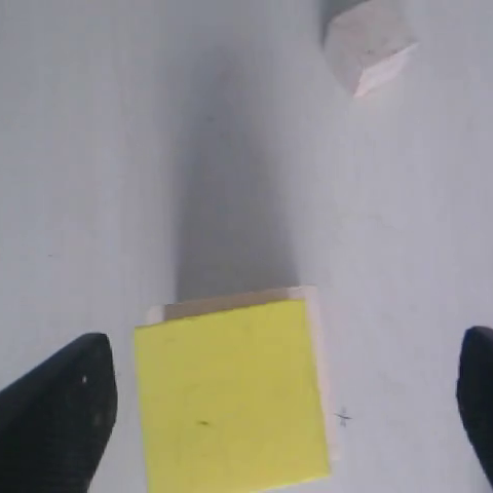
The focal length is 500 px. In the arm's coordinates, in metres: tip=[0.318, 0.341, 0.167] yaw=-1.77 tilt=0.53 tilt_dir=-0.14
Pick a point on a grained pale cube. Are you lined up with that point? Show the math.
Grained pale cube: pixel (370, 41)
Where the gripper would land: (287, 351)
Offset right in the picture ≈ 0.049 m
Offset up in the picture ≈ 0.179 m
Picture right, in the arm's axes = (cos(yaw), sin(yaw)) = (cos(-1.77), sin(-1.77)) = (-0.198, -0.980)
Picture up, in the arm's axes = (-sin(yaw), cos(yaw)) = (0.980, -0.198)
Move = offset right × picture right + offset up × picture up = 0.049 × (-0.198, -0.980) + 0.179 × (0.980, -0.198) = (0.166, -0.083) m
Goal = tip + move = (0.318, 0.341) + (0.166, -0.083) = (0.484, 0.258) m
Distance to move = √(0.166² + (-0.083)²) = 0.186 m
Lined up (within 0.02 m)? 0.186 ≥ 0.02, so no
